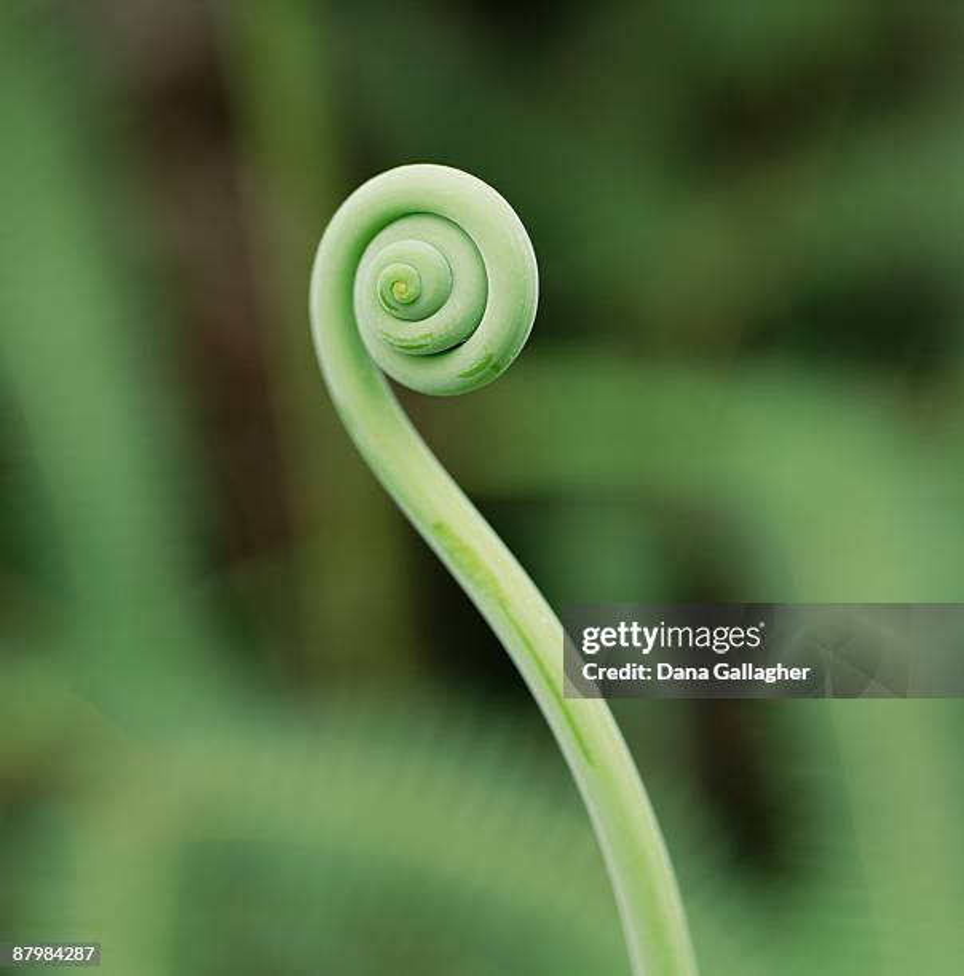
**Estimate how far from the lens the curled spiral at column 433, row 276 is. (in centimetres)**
Approximately 23.0 centimetres

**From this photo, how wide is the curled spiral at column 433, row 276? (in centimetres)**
Approximately 2.5 centimetres

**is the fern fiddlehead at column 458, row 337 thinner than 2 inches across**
Yes

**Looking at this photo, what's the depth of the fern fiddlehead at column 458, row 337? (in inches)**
Approximately 9.1 inches

